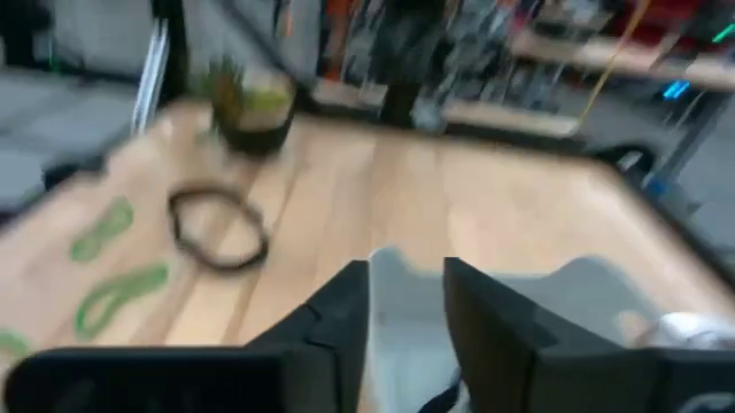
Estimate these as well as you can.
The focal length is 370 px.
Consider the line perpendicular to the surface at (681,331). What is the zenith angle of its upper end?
13°
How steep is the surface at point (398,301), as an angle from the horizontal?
84°
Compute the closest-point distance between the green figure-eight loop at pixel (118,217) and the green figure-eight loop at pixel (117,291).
0.035 metres
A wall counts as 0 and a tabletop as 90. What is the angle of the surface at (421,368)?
88°
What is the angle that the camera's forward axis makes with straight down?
55°
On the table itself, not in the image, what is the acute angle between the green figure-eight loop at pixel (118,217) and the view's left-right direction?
90°
